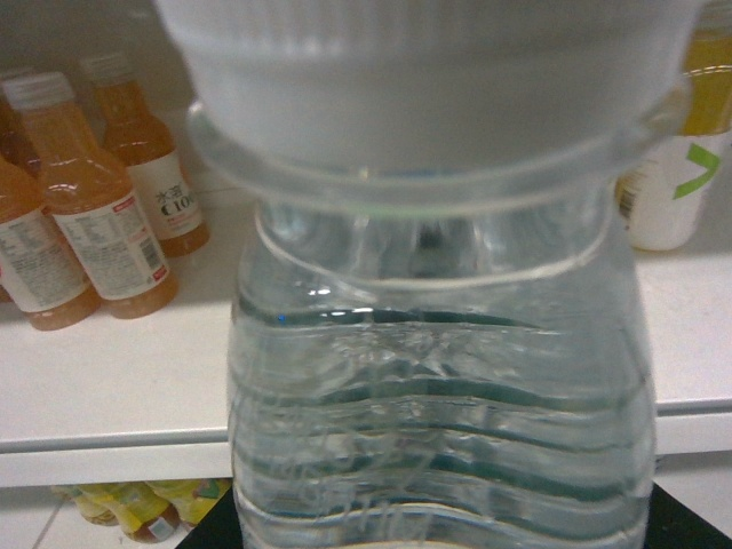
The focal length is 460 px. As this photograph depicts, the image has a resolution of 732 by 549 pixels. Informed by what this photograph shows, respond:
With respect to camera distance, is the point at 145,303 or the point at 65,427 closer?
the point at 65,427

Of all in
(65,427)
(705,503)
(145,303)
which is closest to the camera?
(65,427)

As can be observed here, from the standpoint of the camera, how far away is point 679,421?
10.51 inches

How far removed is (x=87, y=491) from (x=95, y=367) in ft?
0.642

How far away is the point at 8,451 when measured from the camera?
31.3cm

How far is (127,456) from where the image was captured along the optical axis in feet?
0.996

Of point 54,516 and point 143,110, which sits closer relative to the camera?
point 143,110

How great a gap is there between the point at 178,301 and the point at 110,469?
15.3 centimetres

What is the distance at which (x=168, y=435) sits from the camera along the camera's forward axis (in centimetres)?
29.9

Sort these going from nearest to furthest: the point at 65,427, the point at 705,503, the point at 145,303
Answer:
the point at 65,427 → the point at 145,303 → the point at 705,503

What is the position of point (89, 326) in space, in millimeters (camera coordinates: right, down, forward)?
(-253, 38, 403)

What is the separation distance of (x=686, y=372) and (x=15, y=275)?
501mm

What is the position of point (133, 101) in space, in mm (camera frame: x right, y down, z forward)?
(-219, -166, 411)

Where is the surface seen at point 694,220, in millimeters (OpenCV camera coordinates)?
(256, -51, 360)

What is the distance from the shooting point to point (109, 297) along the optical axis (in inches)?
15.40

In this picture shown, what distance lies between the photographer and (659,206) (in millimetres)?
351

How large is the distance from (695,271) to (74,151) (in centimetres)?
48.7

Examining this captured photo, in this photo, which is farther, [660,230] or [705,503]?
[705,503]

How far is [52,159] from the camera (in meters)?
0.334

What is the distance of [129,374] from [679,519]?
0.363 metres

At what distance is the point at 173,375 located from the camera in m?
0.340

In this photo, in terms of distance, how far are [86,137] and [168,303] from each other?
151mm

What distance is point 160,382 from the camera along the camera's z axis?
0.337 metres
